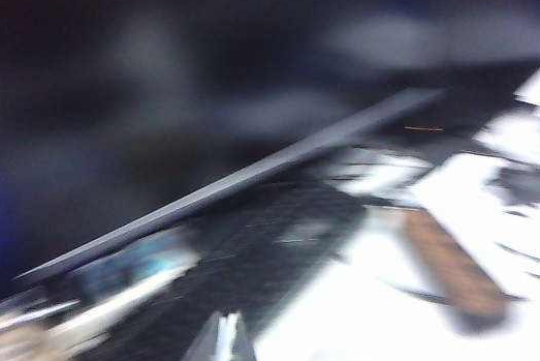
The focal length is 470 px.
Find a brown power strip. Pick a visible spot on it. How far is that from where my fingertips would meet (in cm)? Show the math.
Where the fingertips would meet: at (226, 322), depth: about 9.5 cm
Brown power strip: at (480, 303), depth: about 51.2 cm
Ahead = object depth - fingertip depth = 51.2 - 9.5 = 41.7 cm
Right of the fingertips: about 23.6 cm
Down from the fingertips: about 14.5 cm
Distance = sqrt(ahead^2 + right^2 + down^2) = sqrt(41.7^2 + 23.6^2 + 14.5^2) = 50.1 cm
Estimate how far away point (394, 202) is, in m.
0.737
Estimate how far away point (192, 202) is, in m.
0.543
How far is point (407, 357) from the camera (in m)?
0.507
